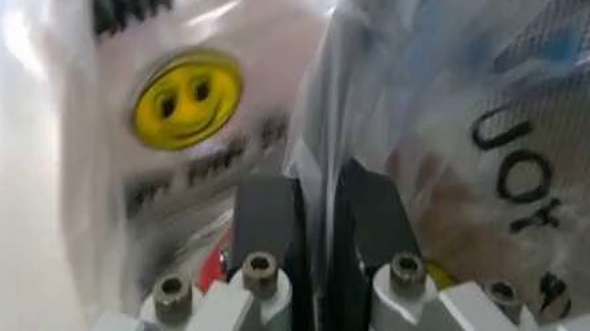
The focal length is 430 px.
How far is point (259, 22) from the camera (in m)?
0.399
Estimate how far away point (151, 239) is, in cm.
45.2
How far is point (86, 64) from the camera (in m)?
0.309
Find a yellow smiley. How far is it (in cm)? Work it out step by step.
Position in the image: (190, 98)
Edge pixels: (136, 134), (237, 67)
Size in pixels = √((237 - 136)² + (134 - 67)²) = 121 px
Actual size ≈ 11.0 cm
Distance from the camera = focal length × actual size / size in pixels = 430 × 11.0 / 121 = 39.1 cm
